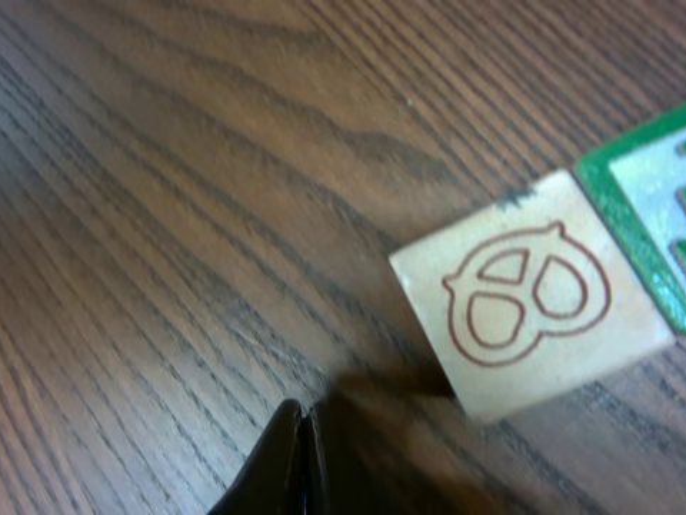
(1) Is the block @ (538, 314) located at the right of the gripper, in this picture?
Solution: Yes.
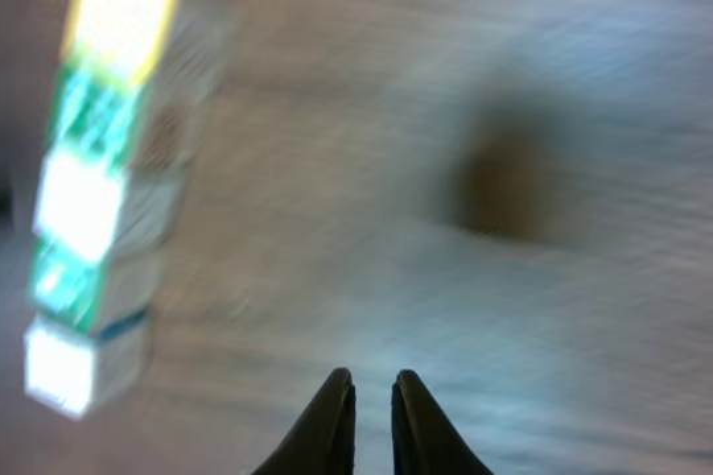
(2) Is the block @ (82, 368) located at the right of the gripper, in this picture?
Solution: No.
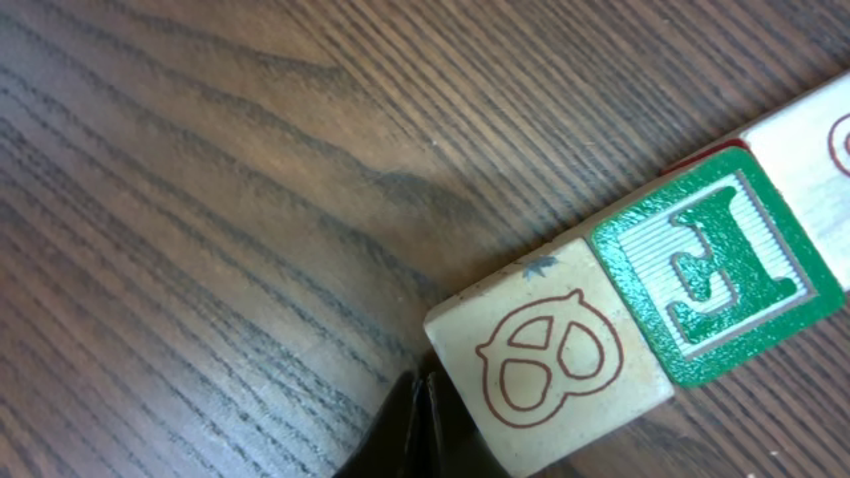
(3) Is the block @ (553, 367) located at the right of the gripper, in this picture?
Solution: Yes.
